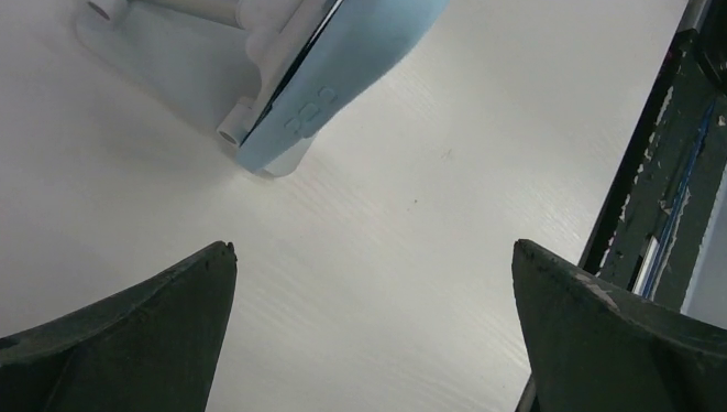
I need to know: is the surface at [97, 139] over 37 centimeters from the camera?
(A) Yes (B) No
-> B
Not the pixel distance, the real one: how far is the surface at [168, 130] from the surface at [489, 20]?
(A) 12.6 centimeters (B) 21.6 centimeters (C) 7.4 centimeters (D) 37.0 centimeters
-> B
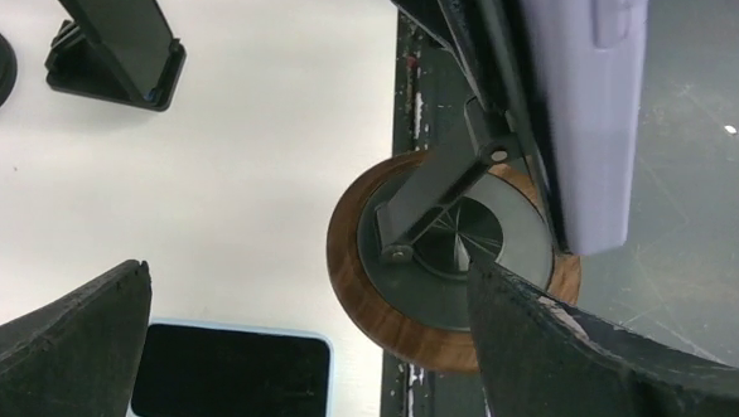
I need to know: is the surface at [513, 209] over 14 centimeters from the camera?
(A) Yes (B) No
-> A
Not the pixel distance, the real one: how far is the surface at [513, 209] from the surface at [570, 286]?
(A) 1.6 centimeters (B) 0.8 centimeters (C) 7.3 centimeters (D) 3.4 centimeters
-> D
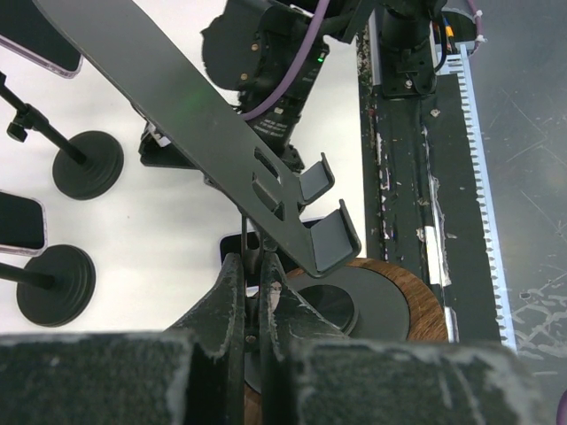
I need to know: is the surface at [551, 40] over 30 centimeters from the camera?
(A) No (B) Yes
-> B
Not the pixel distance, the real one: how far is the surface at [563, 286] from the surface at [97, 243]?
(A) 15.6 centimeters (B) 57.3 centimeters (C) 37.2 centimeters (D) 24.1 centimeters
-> B
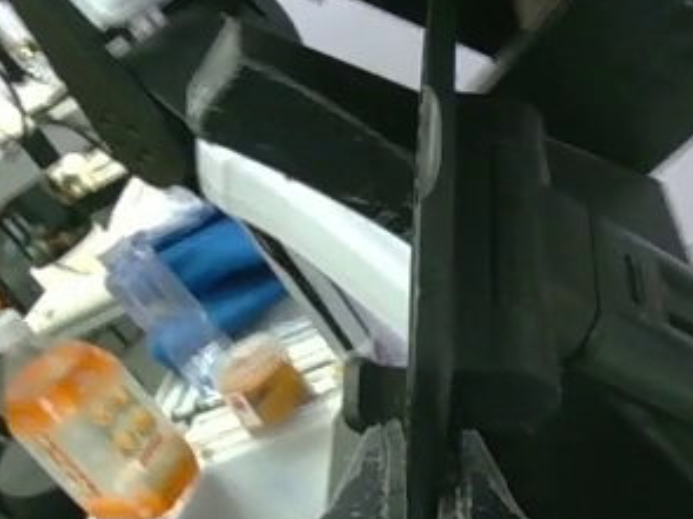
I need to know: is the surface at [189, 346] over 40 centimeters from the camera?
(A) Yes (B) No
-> A
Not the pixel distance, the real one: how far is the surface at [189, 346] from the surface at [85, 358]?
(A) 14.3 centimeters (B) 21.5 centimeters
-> B
